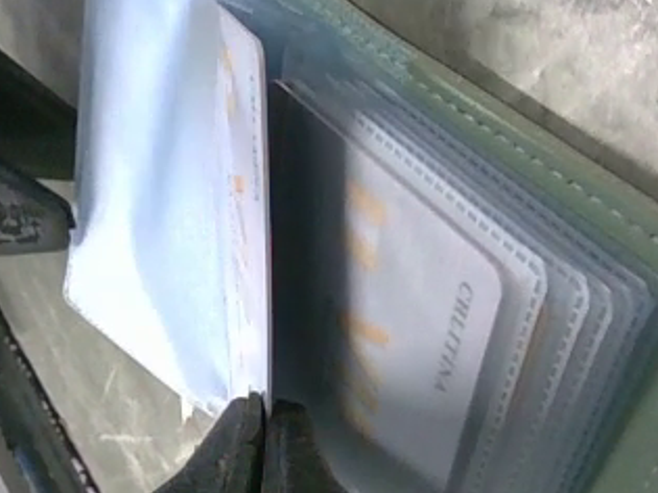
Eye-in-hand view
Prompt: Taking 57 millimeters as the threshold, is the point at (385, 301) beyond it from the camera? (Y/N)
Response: Y.

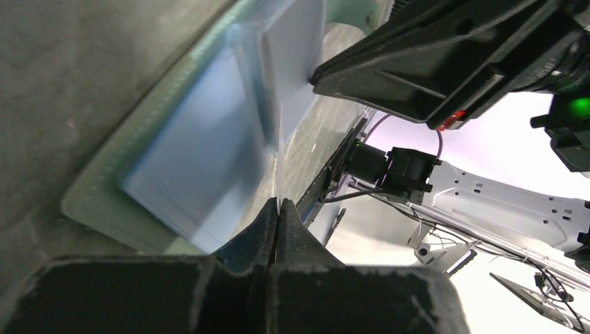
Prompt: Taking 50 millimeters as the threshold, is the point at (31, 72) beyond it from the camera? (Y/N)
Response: Y.

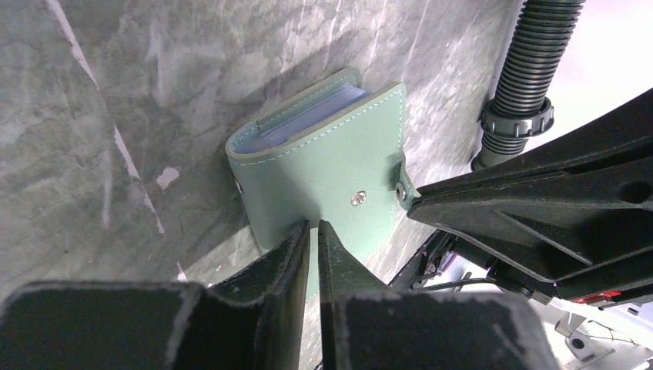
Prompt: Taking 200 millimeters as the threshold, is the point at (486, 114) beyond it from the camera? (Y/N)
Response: Y.

